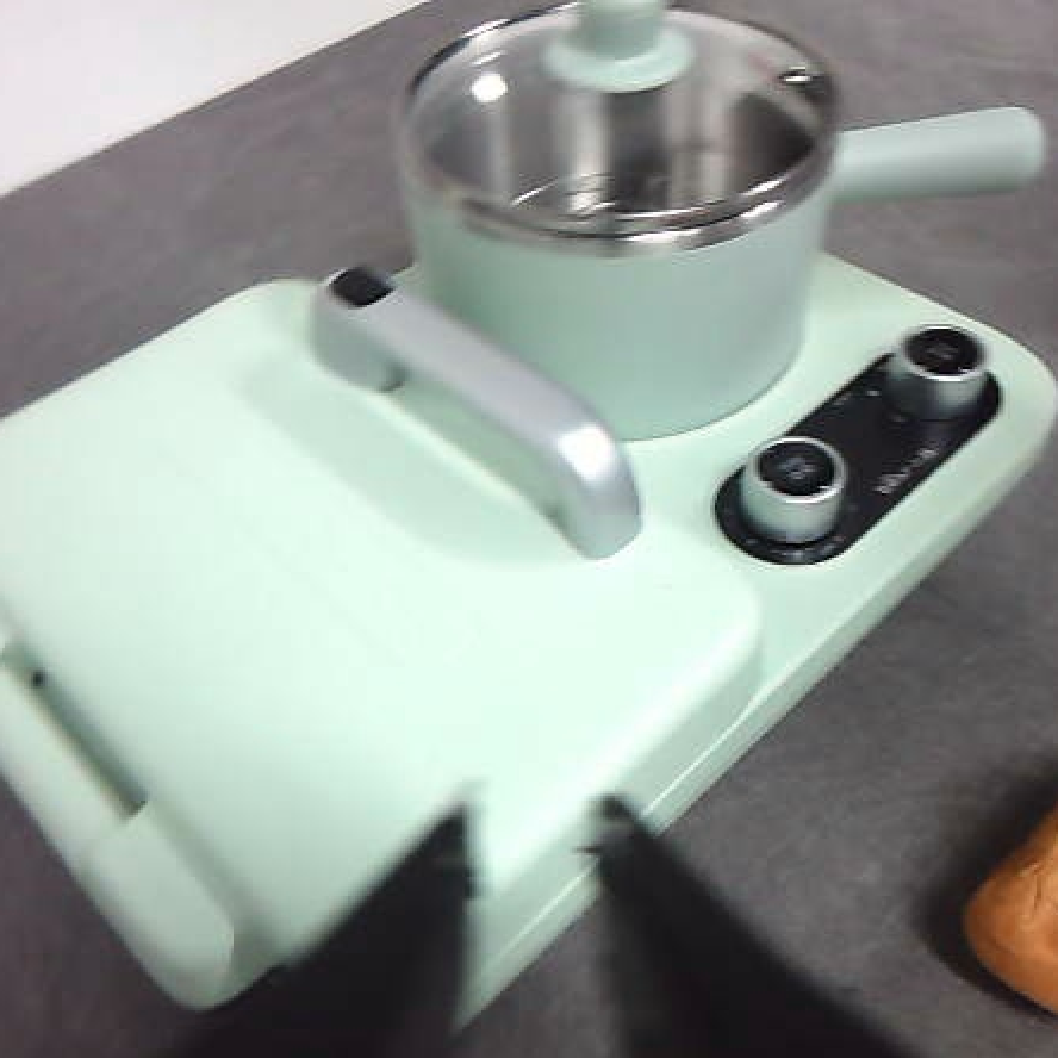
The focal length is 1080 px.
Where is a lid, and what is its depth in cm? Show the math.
Pixel: (639, 106)
Endpoints: (399, 125), (835, 125)
Span in the image = 835 - 399 = 436 px
Real span: about 15.2 cm
Depth = focal length * real span / span in the image = 1080 * 15.2 / 436 = 37.7 cm
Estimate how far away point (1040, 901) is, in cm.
30.3
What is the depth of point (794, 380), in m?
0.422
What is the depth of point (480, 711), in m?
0.298
